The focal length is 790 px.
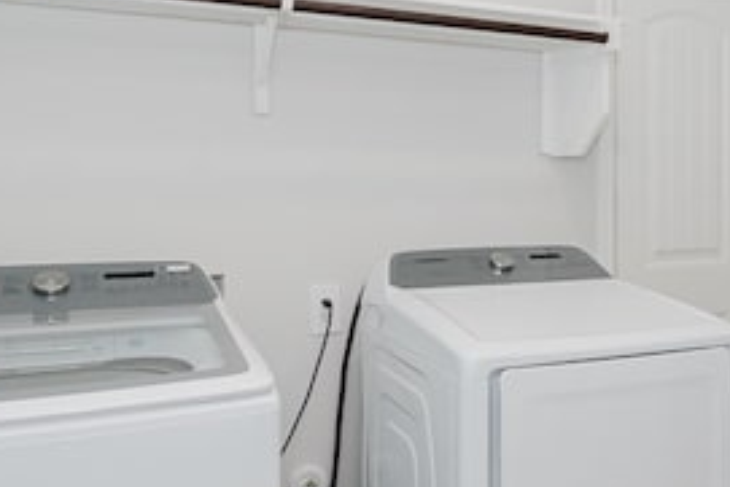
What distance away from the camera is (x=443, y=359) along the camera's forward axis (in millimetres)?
1581

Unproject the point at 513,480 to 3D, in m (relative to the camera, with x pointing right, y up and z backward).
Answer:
(0.28, -0.44, -1.48)

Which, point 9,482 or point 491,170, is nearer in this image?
point 9,482

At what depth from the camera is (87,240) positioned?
204 centimetres

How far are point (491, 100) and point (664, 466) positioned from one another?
1219 millimetres

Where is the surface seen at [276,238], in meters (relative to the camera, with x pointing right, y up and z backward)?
(-0.23, 0.02, -2.19)

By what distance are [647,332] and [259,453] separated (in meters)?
0.84

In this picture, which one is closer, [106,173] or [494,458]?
[494,458]

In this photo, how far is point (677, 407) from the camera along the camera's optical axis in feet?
5.21

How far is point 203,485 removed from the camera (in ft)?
3.98

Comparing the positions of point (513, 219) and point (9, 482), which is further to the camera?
point (513, 219)

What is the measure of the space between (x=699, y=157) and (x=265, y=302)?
1.58m

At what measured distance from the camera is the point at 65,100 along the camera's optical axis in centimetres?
201

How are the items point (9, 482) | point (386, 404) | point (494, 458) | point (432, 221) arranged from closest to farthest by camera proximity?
1. point (9, 482)
2. point (494, 458)
3. point (386, 404)
4. point (432, 221)

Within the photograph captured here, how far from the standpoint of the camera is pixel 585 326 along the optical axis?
1.63m

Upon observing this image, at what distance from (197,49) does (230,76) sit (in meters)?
0.10

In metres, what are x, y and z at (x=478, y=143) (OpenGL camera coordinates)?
(0.35, 0.31, -2.37)

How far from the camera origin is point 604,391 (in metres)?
1.53

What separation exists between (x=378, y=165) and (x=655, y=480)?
3.72ft

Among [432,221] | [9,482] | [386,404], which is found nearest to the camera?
[9,482]

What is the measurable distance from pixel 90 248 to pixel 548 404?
118 cm

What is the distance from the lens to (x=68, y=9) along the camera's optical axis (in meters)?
1.99

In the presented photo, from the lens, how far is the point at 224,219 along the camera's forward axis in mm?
2143
